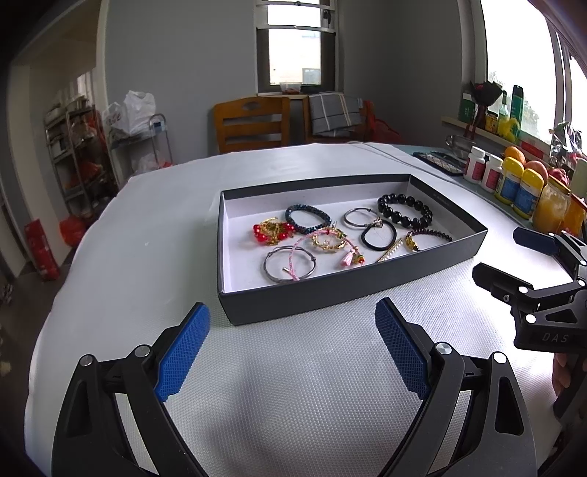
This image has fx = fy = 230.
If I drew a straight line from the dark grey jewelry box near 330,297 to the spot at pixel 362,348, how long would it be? 1.8in
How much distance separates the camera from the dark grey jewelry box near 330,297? 6.8in
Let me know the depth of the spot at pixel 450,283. 7.6in
